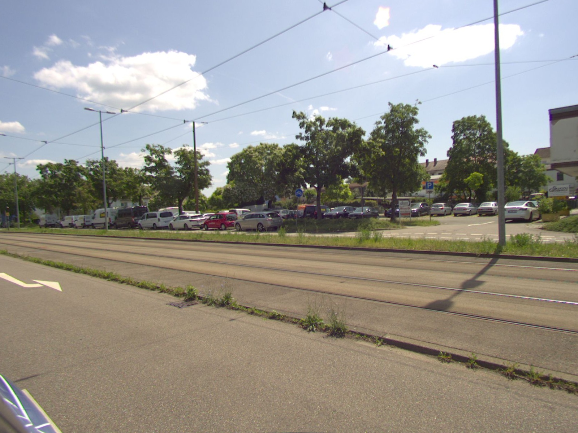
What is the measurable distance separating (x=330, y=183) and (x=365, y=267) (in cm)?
1888

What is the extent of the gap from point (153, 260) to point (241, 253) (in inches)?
119

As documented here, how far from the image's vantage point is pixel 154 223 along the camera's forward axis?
3827 centimetres

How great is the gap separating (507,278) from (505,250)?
3231 millimetres

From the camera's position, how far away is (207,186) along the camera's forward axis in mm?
39667

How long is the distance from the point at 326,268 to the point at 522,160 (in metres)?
68.0

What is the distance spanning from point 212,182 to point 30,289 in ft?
110

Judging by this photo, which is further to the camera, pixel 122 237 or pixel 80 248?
pixel 122 237

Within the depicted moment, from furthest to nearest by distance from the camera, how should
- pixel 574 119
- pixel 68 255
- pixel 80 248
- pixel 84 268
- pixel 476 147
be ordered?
pixel 476 147
pixel 574 119
pixel 80 248
pixel 68 255
pixel 84 268

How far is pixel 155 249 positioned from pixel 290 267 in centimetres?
921

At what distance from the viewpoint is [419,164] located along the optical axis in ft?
95.4

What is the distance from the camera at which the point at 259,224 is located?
27387 mm

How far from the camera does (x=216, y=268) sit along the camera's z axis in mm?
9807

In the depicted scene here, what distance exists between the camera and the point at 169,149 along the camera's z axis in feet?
138

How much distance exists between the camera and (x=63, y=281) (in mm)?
9065

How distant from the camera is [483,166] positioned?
47803 millimetres

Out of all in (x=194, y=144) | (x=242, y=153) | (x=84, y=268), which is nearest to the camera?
(x=84, y=268)

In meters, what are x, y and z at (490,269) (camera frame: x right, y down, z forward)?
(4.43, 1.14, 7.80)

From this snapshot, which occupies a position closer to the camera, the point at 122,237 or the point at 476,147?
the point at 122,237

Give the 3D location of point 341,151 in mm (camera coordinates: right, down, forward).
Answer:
(3756, -4507, 25621)

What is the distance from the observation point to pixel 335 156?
2633 cm

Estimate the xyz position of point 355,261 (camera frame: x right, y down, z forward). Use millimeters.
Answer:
(1855, 1220, 10050)

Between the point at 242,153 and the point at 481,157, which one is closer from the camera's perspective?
the point at 481,157
